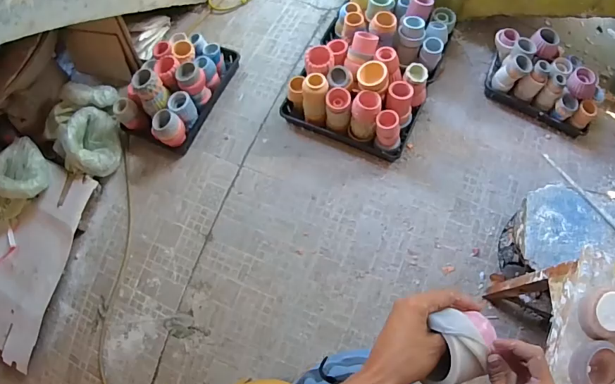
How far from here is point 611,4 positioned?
120.5cm

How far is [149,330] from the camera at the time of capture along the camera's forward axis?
57.67 inches

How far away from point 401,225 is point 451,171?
0.955 feet

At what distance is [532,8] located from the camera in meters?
1.421

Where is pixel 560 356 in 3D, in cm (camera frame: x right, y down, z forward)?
(47.6, 31.2, 67.8)

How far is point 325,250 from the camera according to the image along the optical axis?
152.3cm

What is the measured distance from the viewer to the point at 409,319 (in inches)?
15.67

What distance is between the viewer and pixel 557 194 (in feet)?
3.792

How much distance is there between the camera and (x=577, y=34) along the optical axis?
1.746m

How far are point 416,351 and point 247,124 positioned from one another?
56.01 inches

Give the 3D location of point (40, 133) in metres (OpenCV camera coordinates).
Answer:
(-1.277, -0.299, 1.748)

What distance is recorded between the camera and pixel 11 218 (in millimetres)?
1539

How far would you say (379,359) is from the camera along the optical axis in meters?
0.389

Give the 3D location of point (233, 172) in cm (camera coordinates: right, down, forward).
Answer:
(-27.9, -7.4, 162.3)
